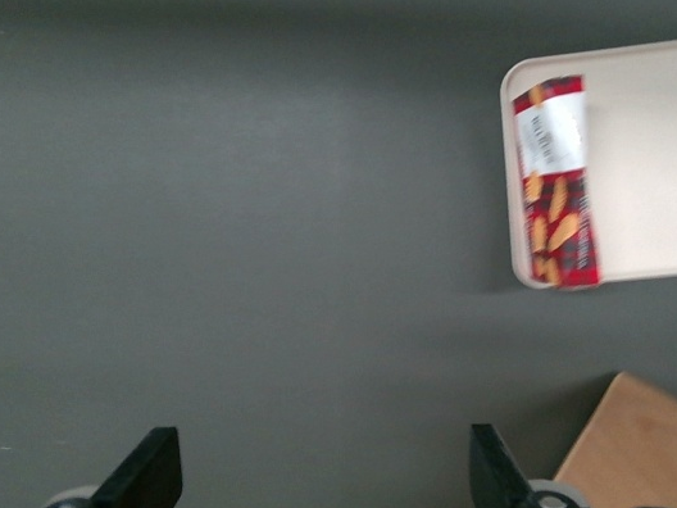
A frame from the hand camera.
**What's the depth to the cabinet at pixel [662, 470]?**
It's 451mm away.

**What's the depth to the red cookie box at pixel [557, 180]?**
It's 515mm away.

**What's the depth to the spot at [621, 343]?**
It's 592mm away.

